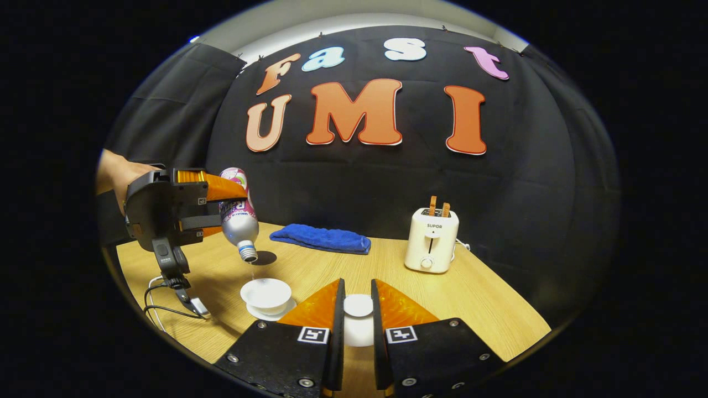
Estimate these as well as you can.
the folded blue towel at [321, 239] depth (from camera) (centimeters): 58
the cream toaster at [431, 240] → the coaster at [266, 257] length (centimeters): 45
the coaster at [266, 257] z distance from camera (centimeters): 45
